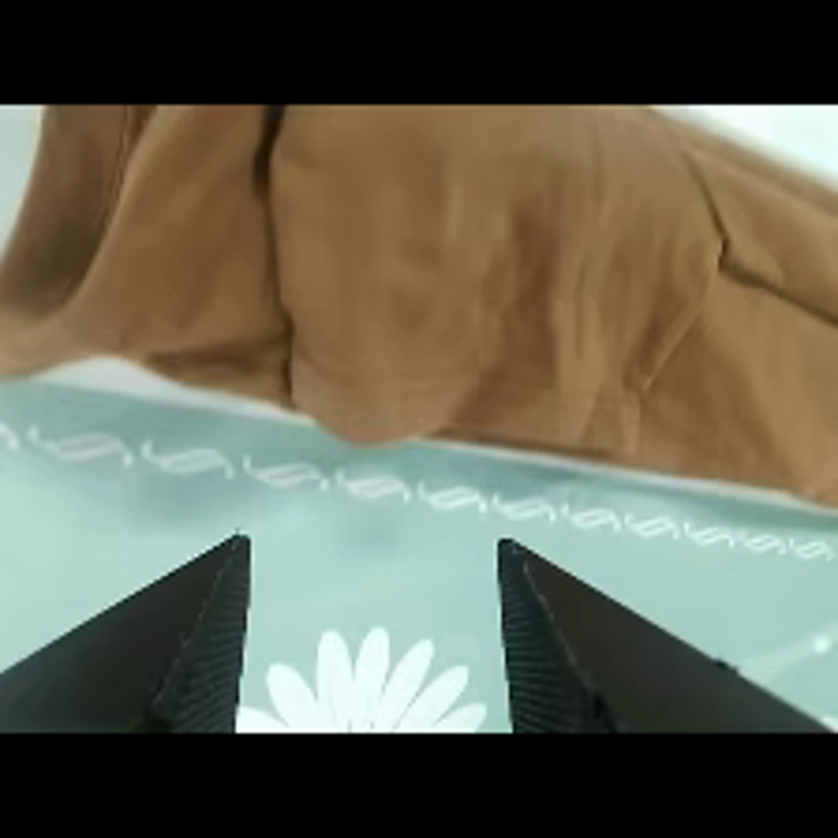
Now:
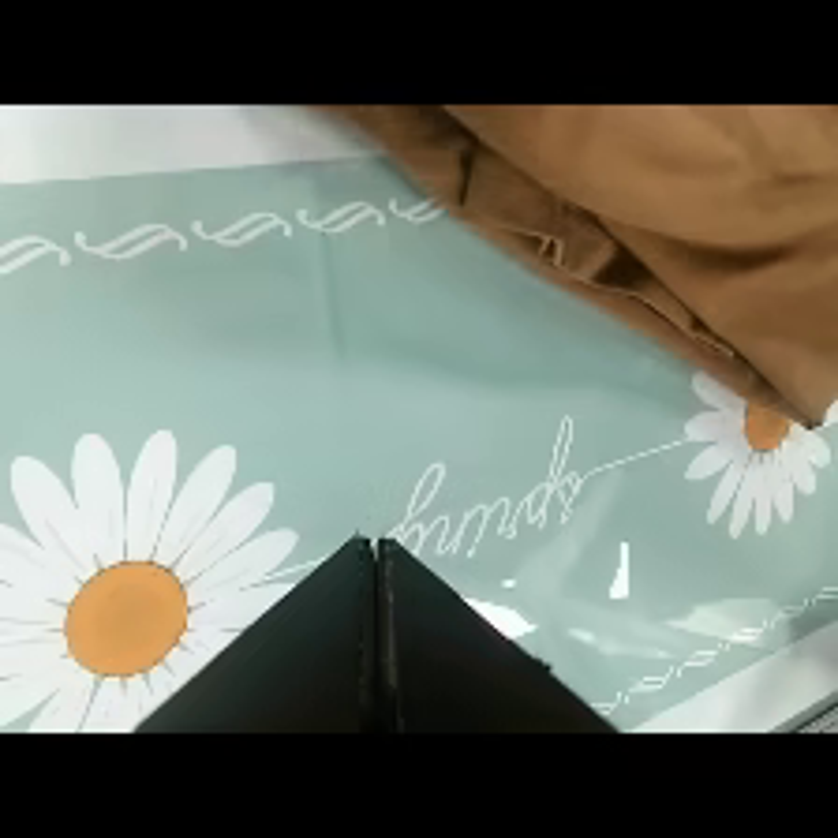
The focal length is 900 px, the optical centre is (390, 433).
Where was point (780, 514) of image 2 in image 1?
out of view
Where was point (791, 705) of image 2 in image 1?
out of view
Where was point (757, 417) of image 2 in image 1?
out of view
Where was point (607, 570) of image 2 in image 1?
out of view
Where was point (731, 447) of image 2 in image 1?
out of view
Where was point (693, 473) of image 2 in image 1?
out of view
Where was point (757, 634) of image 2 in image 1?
out of view
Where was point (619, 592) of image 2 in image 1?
out of view
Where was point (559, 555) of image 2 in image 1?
out of view
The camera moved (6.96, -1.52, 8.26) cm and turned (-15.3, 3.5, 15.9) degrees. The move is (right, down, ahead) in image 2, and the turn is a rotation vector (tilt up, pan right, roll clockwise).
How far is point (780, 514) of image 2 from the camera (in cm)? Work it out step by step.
Same point in image 1: out of view, so can't triangulate
Estimated depth ≈ 44.4 cm
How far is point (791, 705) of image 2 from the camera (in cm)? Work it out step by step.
Same point in image 1: out of view, so can't triangulate
Estimated depth ≈ 47.6 cm
